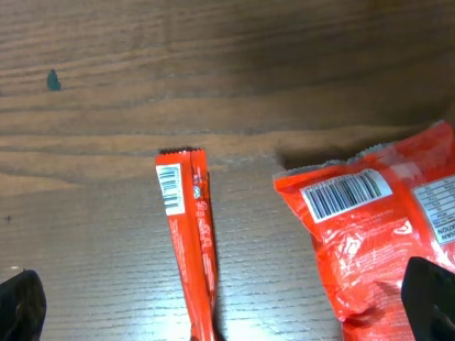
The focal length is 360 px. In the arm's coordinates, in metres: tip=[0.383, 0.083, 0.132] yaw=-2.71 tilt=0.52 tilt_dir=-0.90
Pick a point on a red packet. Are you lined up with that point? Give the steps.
Red packet: pixel (181, 165)
Where the gripper would land: (243, 235)
Error right in the image ≈ -0.041 m
Error up in the image ≈ 0.045 m
Image right, in the arm's axes = (cos(yaw), sin(yaw)) = (cos(-2.71), sin(-2.71)) = (-0.908, -0.418)
Image up, in the arm's axes = (-sin(yaw), cos(yaw)) = (0.418, -0.908)
Move = error right * image right + error up * image up = -0.041 * (-0.908, -0.418) + 0.045 * (0.418, -0.908) = (0.056, -0.024) m
New position = tip + move = (0.383, 0.083) + (0.056, -0.024) = (0.439, 0.059) m
Distance to move = sqrt(0.056^2 + (-0.024)^2) = 0.061 m
Lined up (within 0.02 m)? 0.061 >= 0.02, so no
